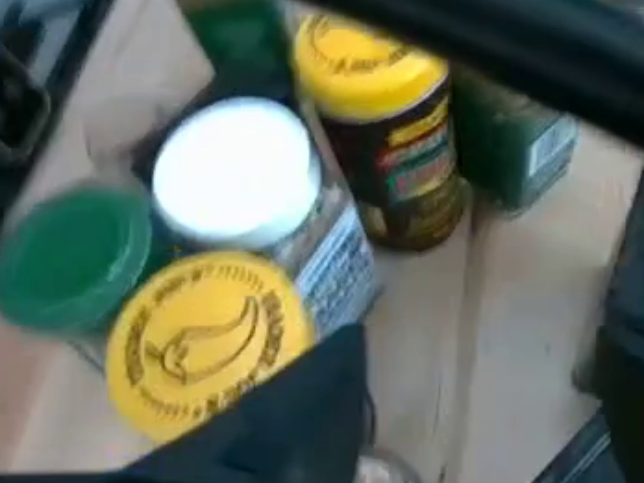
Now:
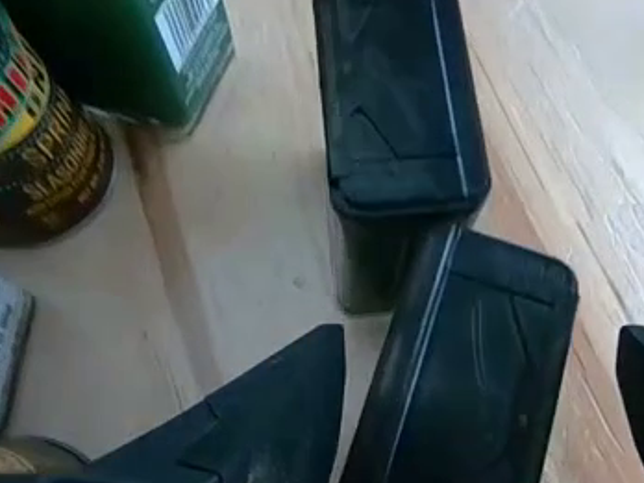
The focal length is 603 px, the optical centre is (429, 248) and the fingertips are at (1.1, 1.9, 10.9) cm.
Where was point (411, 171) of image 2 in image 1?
out of view
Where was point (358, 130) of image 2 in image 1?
[638, 266]
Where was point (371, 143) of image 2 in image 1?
[643, 277]
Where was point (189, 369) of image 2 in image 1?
[454, 377]
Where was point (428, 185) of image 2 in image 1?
out of view
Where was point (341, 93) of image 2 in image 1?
[636, 239]
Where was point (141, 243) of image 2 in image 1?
[457, 277]
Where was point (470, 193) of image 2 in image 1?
out of view
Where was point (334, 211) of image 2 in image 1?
[600, 309]
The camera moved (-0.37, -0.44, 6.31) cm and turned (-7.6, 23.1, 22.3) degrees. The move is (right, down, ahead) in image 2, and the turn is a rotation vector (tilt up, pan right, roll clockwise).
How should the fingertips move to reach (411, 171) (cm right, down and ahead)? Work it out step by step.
In image 1: out of view, so can't triangulate
Depth ≈ 11.4 cm
Right of the camera = (x − centre x) × depth / focal length = (411 − 429) × 11.4 / 603 = -0.3 cm
Down from the camera = (y − centre y) × depth / focal length = (171 − 248) × 11.4 / 603 = -1.5 cm
From the fingertips = (right, down, depth) − fingertips = (-0.3, -1.5, 11.4) − (1.1, 1.9, 10.9) = (-1.4, -3.4, 0.5) cm
Between the fingers? no
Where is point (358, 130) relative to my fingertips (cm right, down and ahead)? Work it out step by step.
In image 1: (638, 266)
Lens distortion: small
With the camera's turn undone = (638, 266) rotated by (7.6, -23.1, -22.3) degrees = (370, 156)
Parallax in y = 156 − 130 = 26 px
Pixels from centre = 156 − 248 = -92 px
Depth = (focal length × move down − pixels from centre × move ahead) / parallax = (603 × (-0.44) − (-92) × 6.31) / 26 = (-265.32 − (-580.52)) / 26 = 315.2 / 26 = 12.1 cm
Right of the camera = (x − centre x) × depth / focal length = (358 − 429) × 12.1 / 603 = -1.4 cm
Down from the camera = (y − centre y) × depth / focal length = (130 − 248) × 12.1 / 603 = -2.4 cm
From the fingertips = (right, down, depth) − fingertips = (-1.4, -2.4, 12.1) − (1.1, 1.9, 10.9) = (-2.5, -4.3, 1.2) cm
Between the fingers? no
